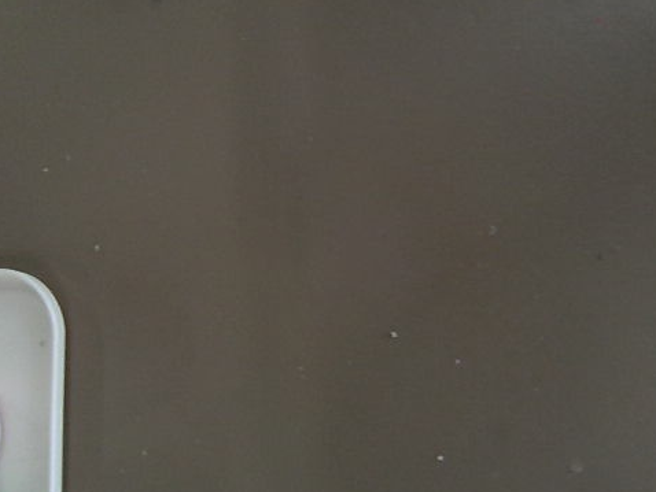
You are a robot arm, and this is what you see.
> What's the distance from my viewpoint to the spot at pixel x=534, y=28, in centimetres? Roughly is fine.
I'd say 28 centimetres.
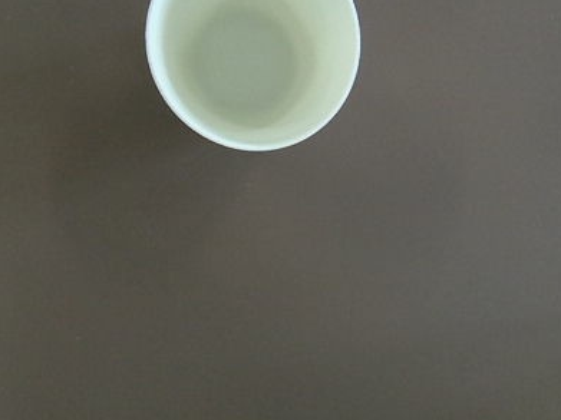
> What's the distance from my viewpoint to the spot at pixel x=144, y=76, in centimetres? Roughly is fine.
I'd say 31 centimetres.
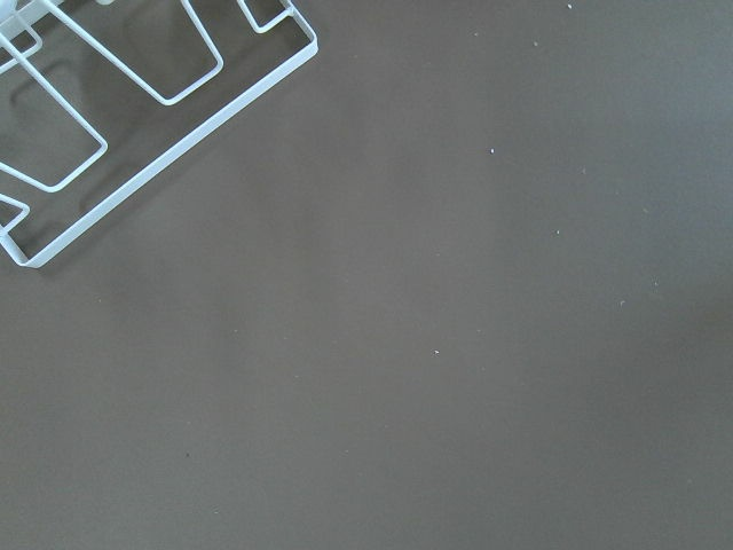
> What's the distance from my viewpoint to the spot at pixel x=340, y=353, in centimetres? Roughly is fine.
I'd say 33 centimetres.
